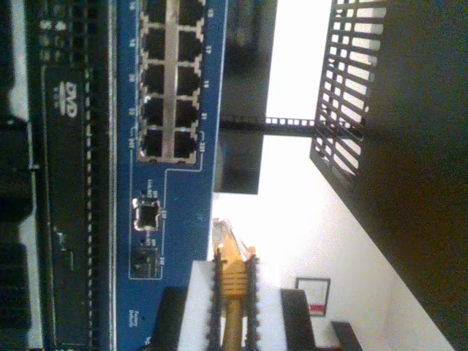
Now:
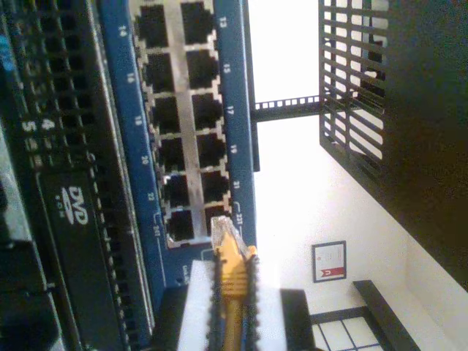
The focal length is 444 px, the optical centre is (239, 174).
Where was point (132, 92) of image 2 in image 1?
[131, 17]
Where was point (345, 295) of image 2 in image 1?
[321, 333]
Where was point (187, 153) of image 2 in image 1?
[167, 79]
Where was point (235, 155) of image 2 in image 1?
[206, 89]
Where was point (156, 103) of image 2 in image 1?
[148, 31]
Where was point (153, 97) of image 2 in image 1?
[147, 25]
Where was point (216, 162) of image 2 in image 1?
[190, 93]
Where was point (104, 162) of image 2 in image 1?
[98, 67]
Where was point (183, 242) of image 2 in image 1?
[152, 158]
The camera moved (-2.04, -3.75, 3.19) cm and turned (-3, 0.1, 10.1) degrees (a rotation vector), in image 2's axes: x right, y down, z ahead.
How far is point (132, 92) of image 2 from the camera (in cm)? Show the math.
In image 1: (131, 17)
Lens distortion: small
Without the rotation = (131, 17) rotated by (3, -0.1, -10.1) degrees = (100, 12)
Shift in y = 12 − 92 = -80 px
Pixels from centre = 12 − 174 = -162 px
Depth = (focal length × move down − pixels from centre × move ahead) / shift = (444 × (-3.75) − (-162) × 3.19) / (-80) = (-1665 − (-516.78)) / (-80) = -1148.22 / (-80) = 14.4 cm
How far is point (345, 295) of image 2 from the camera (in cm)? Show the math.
In image 1: (321, 333)
Lens distortion: small
Without the rotation = (321, 333) rotated by (3, -0.1, -10.1) degrees = (343, 291)
Shift in y = 291 − 295 = -4 px, too small to triangulate
Estimated depth ≈ 493.7 cm
